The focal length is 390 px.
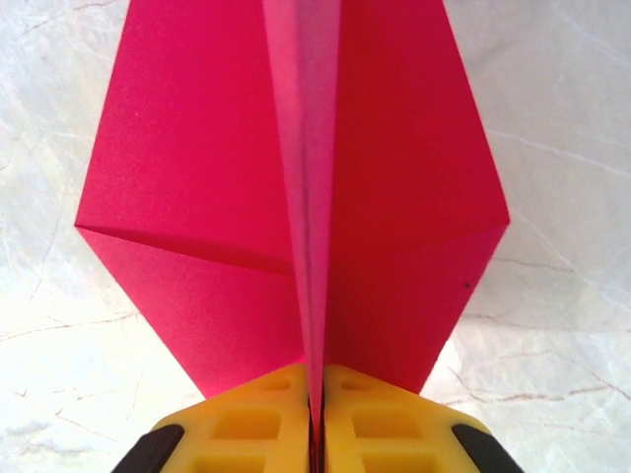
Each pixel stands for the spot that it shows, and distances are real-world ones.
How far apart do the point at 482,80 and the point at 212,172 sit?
0.067 m

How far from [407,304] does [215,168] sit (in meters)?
0.054

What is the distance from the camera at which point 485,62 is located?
0.297 feet

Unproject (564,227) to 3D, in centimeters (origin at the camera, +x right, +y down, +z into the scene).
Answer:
(6.4, -0.3, 9.7)

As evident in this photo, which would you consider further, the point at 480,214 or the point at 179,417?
the point at 480,214

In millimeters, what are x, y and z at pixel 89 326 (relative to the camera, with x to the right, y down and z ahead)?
(-75, 30, 131)

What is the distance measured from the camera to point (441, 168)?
85mm

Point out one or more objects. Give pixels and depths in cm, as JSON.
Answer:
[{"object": "folded magenta-pink paper plane", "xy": [217, 187], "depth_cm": 8.5}]

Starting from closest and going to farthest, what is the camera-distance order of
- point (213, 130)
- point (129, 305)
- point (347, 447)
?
1. point (347, 447)
2. point (213, 130)
3. point (129, 305)

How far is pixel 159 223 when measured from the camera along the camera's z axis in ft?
0.280

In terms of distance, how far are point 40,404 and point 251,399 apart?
0.121 meters

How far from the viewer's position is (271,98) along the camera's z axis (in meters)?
0.083

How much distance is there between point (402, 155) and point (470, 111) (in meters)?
0.018

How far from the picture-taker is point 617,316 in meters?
0.101

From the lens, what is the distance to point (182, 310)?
0.303 ft

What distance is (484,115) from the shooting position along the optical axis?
94 mm

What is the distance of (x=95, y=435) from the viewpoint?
5.66 inches

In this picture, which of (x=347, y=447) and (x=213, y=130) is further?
(x=213, y=130)
